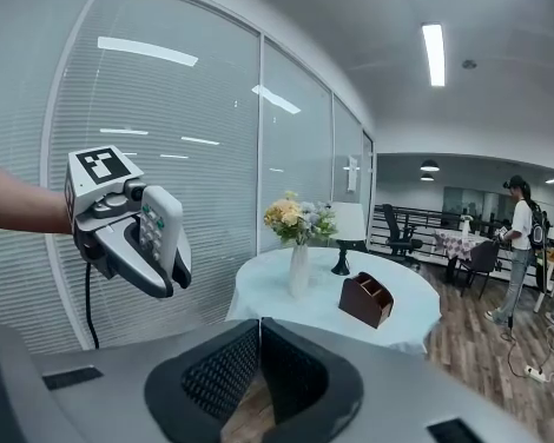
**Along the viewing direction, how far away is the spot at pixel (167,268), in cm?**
Close to 15 centimeters.

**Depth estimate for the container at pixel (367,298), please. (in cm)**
Somewhere near 51 centimeters.

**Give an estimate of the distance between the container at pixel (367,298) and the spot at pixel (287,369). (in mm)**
I get 545 millimeters.

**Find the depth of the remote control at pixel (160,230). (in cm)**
Estimated at 14 centimeters.

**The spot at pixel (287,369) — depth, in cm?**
I'd estimate 7 centimeters.

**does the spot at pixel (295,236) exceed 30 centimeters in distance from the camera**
Yes

